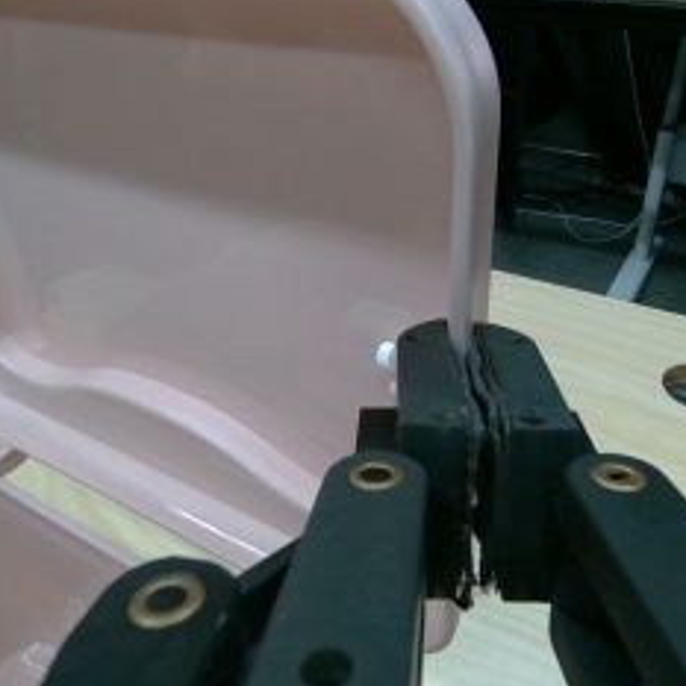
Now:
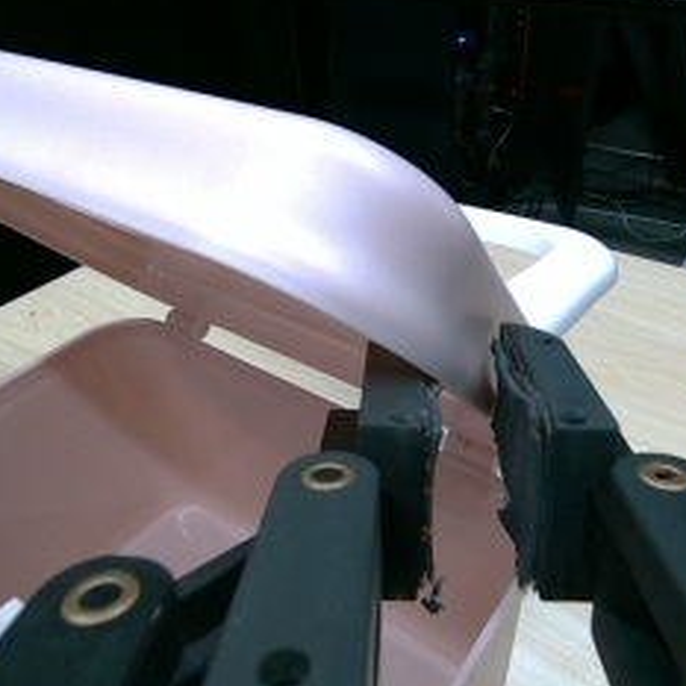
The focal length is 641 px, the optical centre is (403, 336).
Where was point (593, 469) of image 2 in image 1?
on the gripper
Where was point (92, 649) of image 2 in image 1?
on the gripper
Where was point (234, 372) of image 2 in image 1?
[43, 519]
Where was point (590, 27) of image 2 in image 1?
[517, 30]
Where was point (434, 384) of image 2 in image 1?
on the gripper
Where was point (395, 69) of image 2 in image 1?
hidden
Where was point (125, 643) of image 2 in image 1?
on the gripper
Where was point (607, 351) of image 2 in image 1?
hidden
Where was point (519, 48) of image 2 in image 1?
hidden
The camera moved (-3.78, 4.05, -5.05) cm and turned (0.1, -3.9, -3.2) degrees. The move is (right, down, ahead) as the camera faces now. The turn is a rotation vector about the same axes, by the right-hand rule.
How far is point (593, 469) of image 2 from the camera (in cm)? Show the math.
In image 1: it moves with the camera, so can't triangulate
Depth by eye ≈ 7.5 cm
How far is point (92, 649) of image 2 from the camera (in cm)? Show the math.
In image 1: it moves with the camera, so can't triangulate
Depth by eye ≈ 5.0 cm
